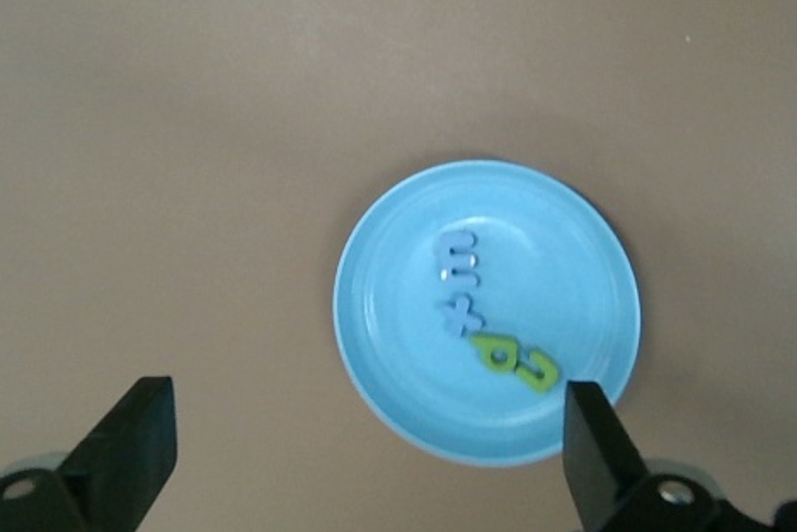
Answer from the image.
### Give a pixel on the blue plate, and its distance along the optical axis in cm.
[390, 333], 46 cm

